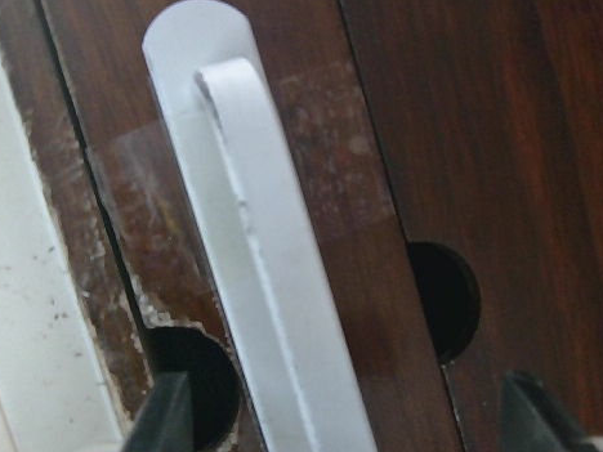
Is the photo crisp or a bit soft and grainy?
A bit soft and grainy
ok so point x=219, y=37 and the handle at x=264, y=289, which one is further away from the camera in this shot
point x=219, y=37
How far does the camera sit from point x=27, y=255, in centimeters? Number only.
16.2
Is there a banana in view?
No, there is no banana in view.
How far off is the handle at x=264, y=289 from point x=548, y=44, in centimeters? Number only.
12.6
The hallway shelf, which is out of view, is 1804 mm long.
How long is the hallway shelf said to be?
1804 mm
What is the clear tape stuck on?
The dark brown wooden surface
